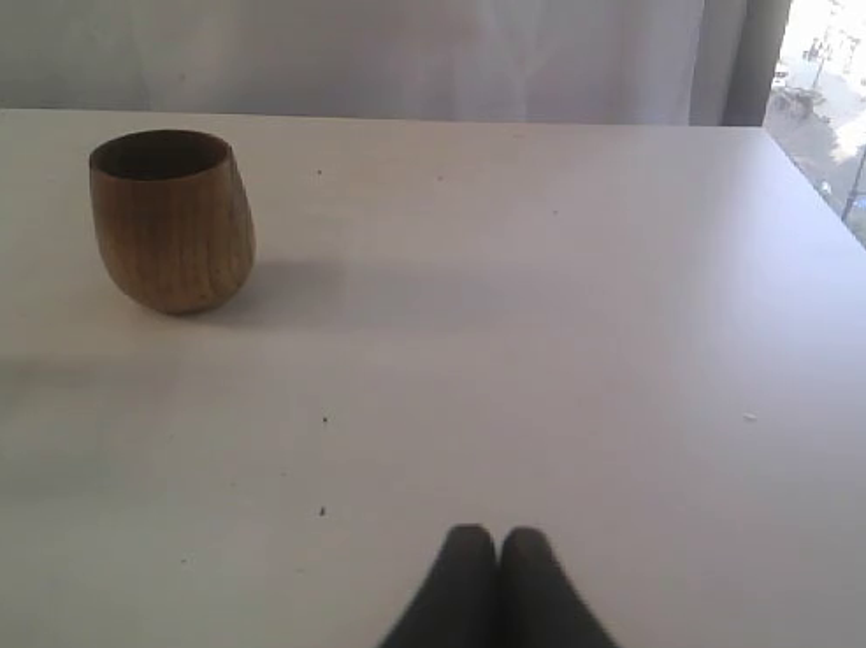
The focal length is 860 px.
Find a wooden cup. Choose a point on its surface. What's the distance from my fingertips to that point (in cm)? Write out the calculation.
Where the fingertips would meet: at (499, 625), depth ≈ 12.0 cm
Wooden cup: at (174, 222), depth ≈ 41.8 cm
Forward = object depth − fingertip depth = 41.8 − 12.0 = 29.8 cm
Right of the fingertips ≈ -15.2 cm
Down from the fingertips ≈ -11.1 cm
Total distance = √(forward² + right² + down²) = √(29.8² + (-15.2)² + (-11.1)²) = 35.2 cm
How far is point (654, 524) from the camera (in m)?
0.351
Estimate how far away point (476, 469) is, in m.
0.375
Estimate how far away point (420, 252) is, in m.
0.534
